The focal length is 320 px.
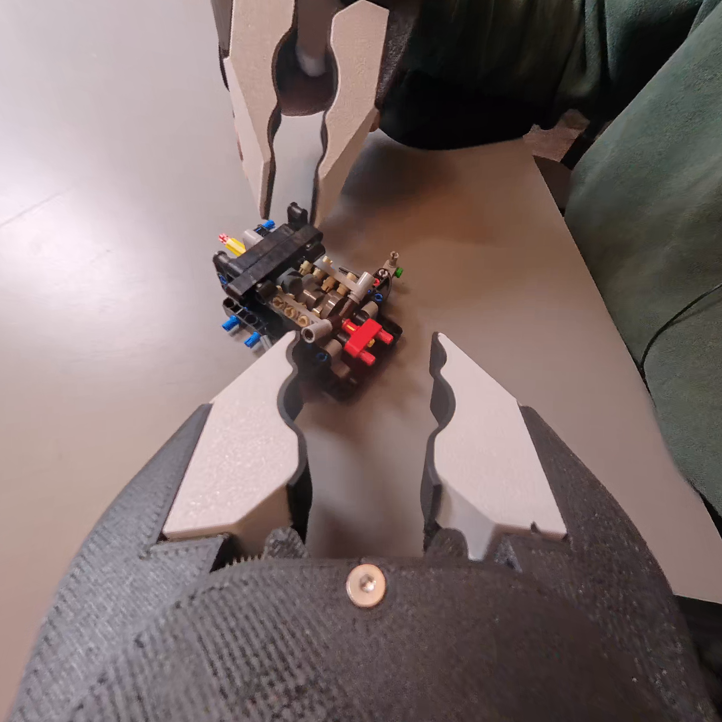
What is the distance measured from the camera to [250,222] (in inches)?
8.59

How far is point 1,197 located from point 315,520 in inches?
10.06

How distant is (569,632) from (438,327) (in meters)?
0.175

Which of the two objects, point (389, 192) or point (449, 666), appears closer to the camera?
point (449, 666)

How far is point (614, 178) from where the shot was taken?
0.796 ft

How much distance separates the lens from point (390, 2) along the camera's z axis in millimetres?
152

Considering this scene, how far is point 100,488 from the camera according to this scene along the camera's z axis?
0.139 meters

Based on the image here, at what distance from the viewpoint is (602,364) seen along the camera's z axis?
217 millimetres

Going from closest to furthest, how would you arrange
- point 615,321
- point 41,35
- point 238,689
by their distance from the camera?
point 238,689 → point 615,321 → point 41,35

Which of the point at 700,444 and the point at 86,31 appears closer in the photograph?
the point at 700,444

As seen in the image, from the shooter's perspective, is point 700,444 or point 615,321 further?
point 615,321

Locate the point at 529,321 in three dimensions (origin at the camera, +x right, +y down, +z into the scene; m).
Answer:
(0.117, -0.027, 0.223)

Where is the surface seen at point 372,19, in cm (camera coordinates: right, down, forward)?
(0.6, -15.8, 15.2)

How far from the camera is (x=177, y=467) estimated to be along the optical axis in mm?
74

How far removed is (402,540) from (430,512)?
88 mm

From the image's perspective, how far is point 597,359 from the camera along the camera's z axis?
0.715 ft

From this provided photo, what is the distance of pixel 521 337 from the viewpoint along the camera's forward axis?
0.215 metres

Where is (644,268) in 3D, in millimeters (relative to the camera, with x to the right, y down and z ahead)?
(192, -63, 215)

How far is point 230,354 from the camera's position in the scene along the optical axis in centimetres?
17.5

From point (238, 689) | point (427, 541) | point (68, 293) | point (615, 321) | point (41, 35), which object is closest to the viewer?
point (238, 689)

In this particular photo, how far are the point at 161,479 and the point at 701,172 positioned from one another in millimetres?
302

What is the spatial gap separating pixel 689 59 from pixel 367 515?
0.328m

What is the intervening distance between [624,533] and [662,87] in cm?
29.8
